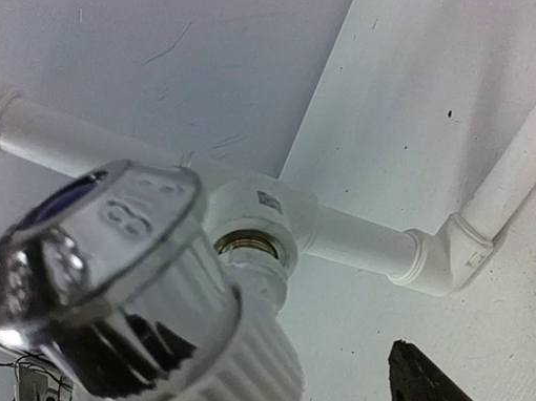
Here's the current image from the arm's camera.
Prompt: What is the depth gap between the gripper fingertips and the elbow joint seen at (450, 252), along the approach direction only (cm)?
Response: 9.1 cm

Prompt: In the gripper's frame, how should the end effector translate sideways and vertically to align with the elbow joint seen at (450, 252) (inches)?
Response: 3.6 in right, 1.2 in down

